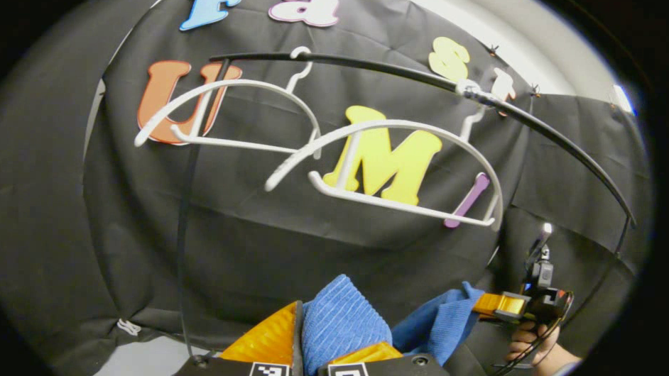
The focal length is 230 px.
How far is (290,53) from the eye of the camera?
277mm

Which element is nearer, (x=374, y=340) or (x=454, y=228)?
(x=374, y=340)

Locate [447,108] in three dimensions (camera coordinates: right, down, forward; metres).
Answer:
(0.386, -0.311, 0.664)

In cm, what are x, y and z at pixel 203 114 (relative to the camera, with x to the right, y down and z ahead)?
(-12.1, -8.2, 17.9)

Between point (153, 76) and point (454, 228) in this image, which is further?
point (454, 228)

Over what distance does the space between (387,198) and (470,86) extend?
0.503 m

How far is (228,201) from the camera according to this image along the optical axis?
22.07 inches

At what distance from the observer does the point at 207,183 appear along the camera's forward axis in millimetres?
533

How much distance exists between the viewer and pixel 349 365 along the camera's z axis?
0.188ft

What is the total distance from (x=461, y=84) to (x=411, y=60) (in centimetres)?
55.2

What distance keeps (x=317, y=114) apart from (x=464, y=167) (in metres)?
0.549

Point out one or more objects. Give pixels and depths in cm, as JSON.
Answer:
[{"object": "black rail", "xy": [399, 73], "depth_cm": 23.8}]

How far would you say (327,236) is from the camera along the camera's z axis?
65.7 centimetres

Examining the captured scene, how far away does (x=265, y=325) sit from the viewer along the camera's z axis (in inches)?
3.58

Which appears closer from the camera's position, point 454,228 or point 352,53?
point 352,53

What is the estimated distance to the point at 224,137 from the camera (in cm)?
53.3

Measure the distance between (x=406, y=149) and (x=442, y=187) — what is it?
21.5cm

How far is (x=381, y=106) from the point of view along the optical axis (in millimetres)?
622
